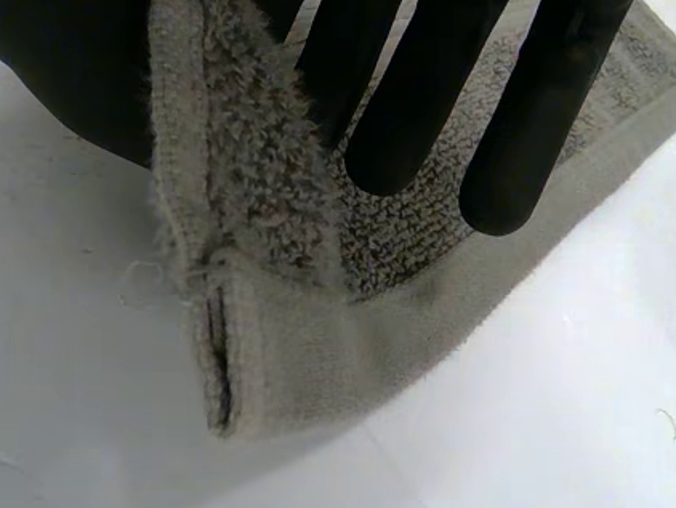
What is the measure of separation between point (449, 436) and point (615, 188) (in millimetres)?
146

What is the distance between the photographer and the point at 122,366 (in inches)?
3.97

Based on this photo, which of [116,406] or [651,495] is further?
[651,495]

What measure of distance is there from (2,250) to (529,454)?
4.56 inches

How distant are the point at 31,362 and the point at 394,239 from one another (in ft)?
0.263

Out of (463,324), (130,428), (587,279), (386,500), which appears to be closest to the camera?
(130,428)

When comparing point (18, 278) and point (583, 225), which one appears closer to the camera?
point (18, 278)

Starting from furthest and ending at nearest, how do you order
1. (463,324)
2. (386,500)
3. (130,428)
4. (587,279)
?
1. (587,279)
2. (463,324)
3. (386,500)
4. (130,428)

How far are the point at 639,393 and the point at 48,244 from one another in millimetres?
158

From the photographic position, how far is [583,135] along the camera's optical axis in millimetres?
239

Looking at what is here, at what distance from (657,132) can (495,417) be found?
7.98 inches

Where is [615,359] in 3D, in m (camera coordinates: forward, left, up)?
(0.183, -0.078, -0.029)

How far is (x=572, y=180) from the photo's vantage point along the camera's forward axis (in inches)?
8.64

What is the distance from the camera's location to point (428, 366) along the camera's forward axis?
137 millimetres

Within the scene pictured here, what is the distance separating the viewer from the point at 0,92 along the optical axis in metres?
0.110

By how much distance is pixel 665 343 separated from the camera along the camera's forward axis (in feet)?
0.665

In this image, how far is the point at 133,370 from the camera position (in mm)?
102

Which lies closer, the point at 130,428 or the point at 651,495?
the point at 130,428

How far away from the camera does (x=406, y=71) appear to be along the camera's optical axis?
125 mm

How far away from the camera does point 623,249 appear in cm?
21.9

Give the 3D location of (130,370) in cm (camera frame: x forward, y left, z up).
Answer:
(10.1, 3.4, -1.9)

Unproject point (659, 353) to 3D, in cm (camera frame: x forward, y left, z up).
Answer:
(19.8, -9.7, -3.0)

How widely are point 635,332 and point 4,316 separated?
174 millimetres
